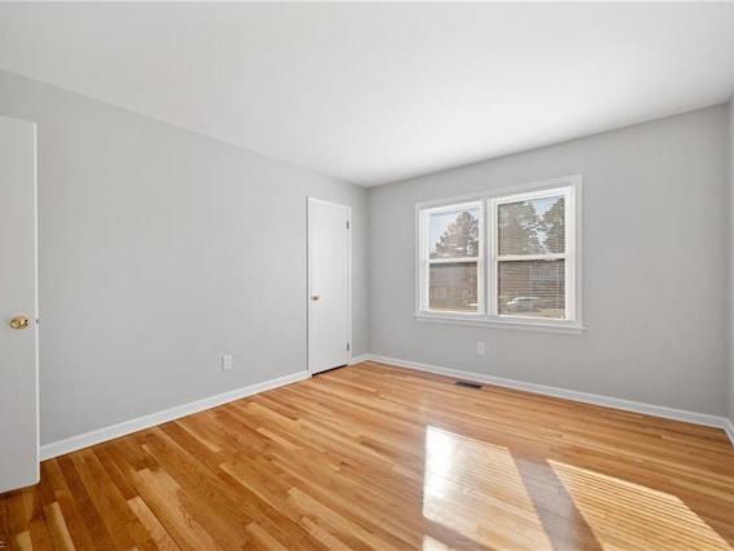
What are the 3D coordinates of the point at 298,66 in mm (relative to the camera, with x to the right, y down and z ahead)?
(-426, -1308, 2083)

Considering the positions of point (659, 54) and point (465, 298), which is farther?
point (465, 298)

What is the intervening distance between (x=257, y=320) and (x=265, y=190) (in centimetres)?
139

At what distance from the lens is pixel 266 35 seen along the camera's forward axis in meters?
1.83

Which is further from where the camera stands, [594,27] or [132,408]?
[132,408]

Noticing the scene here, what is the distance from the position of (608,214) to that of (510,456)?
7.41 feet

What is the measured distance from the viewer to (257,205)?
3.49 metres

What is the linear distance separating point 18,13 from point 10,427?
217 centimetres

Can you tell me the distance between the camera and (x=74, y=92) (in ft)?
7.80

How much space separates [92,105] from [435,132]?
2.69m

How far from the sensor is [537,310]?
11.1ft

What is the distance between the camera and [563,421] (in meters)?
2.67

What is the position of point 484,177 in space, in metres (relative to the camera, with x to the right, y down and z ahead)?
(1.33, -1.11, 3.73)

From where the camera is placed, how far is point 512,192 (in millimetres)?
3497

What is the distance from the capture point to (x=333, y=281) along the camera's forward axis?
4306mm

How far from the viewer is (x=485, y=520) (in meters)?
1.60

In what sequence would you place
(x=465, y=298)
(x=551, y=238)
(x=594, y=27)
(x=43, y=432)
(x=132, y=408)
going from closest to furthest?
(x=594, y=27), (x=43, y=432), (x=132, y=408), (x=551, y=238), (x=465, y=298)

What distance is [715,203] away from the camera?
98.5 inches

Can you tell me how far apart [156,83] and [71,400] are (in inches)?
88.9

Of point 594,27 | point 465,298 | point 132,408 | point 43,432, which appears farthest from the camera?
point 465,298

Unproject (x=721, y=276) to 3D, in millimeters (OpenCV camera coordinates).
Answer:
(2723, 10, 2491)

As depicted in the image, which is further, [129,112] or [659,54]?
[129,112]

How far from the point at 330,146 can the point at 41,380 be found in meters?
2.88
